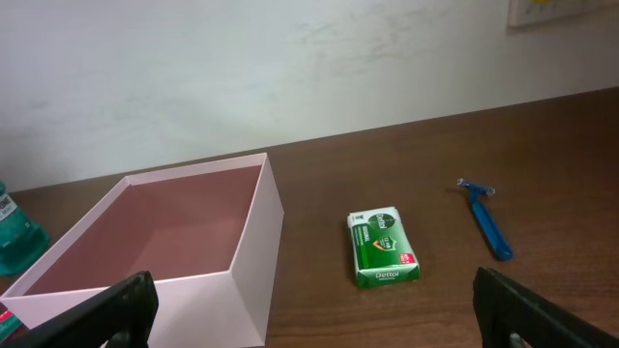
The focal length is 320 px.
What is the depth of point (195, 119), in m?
0.62
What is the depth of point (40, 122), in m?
0.63
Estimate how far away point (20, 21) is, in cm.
54.1
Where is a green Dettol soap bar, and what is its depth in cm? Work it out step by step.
Position in the image: (385, 259)
Opposite edges: (354, 251), (408, 242)
Size in the image = √((408 − 354)² + (251 − 242)²) = 55 px
Actual size ≈ 5.2 cm
Distance from the camera = focal length × actual size / size in the image = 320 × 5.2 / 55 = 30.3 cm
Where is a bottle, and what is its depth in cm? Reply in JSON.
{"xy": [24, 240], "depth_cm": 44.4}
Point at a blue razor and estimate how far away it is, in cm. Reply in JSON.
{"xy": [478, 189], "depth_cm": 37.4}
